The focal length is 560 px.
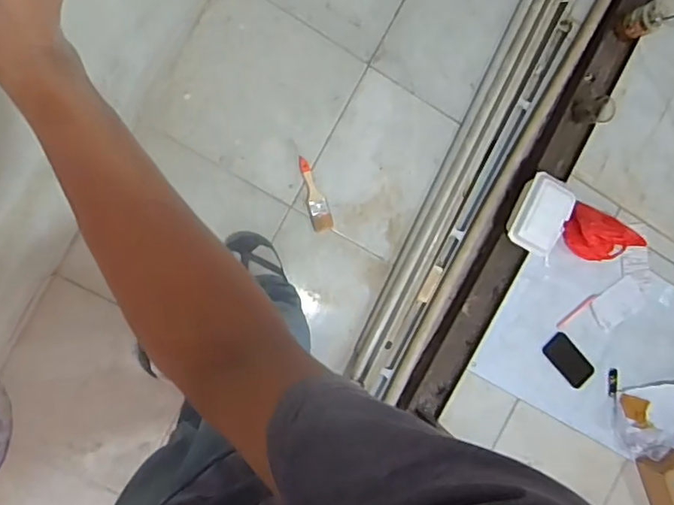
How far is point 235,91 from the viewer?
1.32 m

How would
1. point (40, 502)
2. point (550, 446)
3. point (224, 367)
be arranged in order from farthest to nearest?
point (550, 446)
point (40, 502)
point (224, 367)

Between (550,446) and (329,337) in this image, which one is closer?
(329,337)

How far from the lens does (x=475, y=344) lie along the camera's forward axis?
148.2 cm

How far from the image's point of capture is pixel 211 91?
131.0cm

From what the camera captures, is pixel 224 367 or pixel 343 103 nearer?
pixel 224 367

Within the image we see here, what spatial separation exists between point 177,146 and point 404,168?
56.3 cm

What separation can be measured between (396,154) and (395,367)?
1.769 feet

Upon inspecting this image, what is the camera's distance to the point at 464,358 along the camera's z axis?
1.47 meters

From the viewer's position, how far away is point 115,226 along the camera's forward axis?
13.98 inches

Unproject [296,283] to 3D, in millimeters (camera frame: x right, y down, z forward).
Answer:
(-103, 78, 1395)

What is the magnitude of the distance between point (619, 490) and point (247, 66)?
1525 mm

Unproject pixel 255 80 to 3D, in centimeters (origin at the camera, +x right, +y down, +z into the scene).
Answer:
(-19.6, -41.3, 133.3)

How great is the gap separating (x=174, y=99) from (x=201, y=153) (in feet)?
0.45

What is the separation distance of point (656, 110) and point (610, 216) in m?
0.31

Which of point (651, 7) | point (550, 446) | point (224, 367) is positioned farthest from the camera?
point (550, 446)

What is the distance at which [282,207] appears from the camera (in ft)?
4.49

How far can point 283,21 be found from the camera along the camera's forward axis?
133.5 cm

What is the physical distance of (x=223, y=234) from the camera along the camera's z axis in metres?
1.34

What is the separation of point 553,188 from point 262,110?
730 mm

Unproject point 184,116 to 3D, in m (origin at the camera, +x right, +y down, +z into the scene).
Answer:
(-0.360, -0.323, 1.303)

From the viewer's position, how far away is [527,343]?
1.58 m
